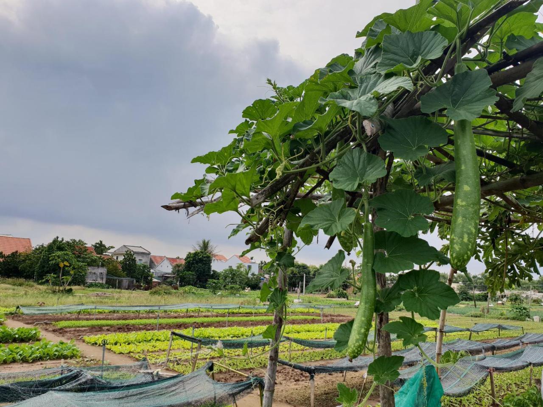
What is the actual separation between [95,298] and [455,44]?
75.5 ft

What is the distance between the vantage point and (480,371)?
5797 millimetres

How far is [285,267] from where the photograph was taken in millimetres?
1675

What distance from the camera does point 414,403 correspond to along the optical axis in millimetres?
1926

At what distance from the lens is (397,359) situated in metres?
1.00

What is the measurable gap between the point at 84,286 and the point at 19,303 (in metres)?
12.0

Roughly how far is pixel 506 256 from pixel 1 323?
566 inches

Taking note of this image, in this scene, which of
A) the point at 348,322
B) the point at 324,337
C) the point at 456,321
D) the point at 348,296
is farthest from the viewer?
the point at 348,296

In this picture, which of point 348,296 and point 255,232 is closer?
point 255,232

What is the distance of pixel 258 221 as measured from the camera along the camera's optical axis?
1.54m

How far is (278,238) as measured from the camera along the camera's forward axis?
1740mm

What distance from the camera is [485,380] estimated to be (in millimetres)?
5867

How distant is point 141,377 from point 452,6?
5117mm

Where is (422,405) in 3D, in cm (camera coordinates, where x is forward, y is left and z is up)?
(186, -78, -104)

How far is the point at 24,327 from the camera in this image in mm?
10688

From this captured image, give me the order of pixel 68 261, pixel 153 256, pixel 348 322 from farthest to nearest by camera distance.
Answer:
1. pixel 153 256
2. pixel 68 261
3. pixel 348 322

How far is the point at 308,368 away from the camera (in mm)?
5406

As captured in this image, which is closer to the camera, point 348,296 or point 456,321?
point 456,321

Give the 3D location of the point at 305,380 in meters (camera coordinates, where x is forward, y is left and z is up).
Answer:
(8.05, -0.76, -3.96)

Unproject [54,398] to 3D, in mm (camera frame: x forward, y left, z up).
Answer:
(3074, 1849, -1664)

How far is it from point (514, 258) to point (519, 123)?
2061 millimetres

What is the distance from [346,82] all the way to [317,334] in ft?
45.1

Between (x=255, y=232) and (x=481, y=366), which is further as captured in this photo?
(x=481, y=366)
